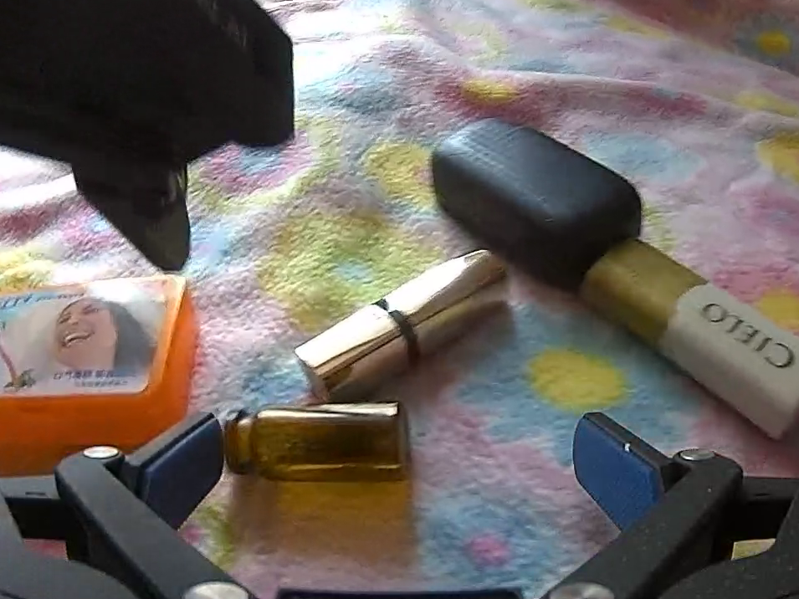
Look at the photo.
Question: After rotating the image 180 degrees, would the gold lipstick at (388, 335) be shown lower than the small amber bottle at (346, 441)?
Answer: Yes.

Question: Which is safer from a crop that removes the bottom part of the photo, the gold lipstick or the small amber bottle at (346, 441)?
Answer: The gold lipstick.

